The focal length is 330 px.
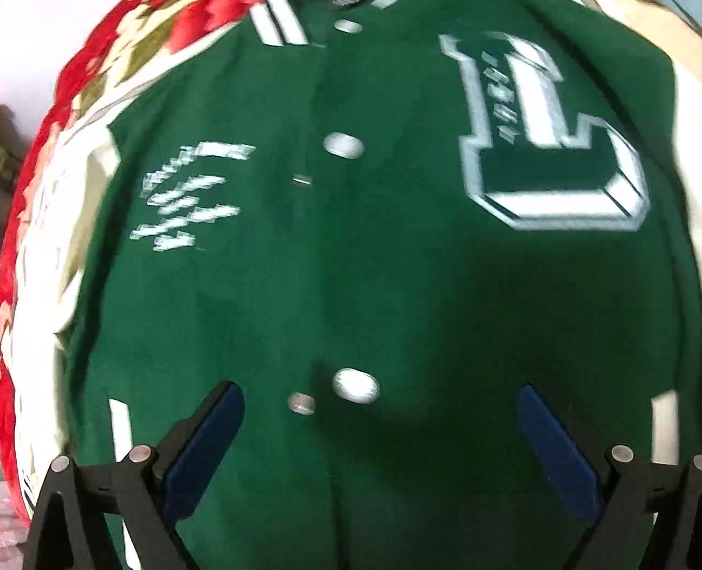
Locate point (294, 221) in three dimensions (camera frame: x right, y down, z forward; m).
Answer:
(-0.034, -0.038, 0.194)

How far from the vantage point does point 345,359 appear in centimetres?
17.2

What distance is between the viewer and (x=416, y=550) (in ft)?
0.452

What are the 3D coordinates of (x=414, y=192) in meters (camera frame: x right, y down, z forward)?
(0.035, -0.051, 0.177)

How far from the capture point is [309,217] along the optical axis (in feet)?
0.630

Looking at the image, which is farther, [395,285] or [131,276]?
[131,276]

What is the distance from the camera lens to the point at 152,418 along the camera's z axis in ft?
0.666

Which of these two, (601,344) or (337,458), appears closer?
(601,344)

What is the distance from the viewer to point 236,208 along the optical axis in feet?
0.686

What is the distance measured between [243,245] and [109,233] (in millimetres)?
165

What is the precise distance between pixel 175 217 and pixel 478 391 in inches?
9.31

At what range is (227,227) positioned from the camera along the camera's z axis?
20.8 cm

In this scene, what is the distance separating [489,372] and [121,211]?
12.53 inches

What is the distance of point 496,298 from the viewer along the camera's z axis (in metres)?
0.157

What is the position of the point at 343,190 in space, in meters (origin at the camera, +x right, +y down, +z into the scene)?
(-0.005, -0.055, 0.190)

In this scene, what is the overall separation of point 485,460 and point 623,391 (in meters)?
0.082

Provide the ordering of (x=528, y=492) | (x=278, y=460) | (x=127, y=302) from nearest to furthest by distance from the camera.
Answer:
1. (x=528, y=492)
2. (x=278, y=460)
3. (x=127, y=302)

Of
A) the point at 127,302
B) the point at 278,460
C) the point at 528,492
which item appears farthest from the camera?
the point at 127,302

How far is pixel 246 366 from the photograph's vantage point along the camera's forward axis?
186 millimetres

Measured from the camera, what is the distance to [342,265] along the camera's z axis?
181 millimetres

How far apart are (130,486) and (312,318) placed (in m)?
0.132

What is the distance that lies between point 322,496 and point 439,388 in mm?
92

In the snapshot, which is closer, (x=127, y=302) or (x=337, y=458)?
(x=337, y=458)
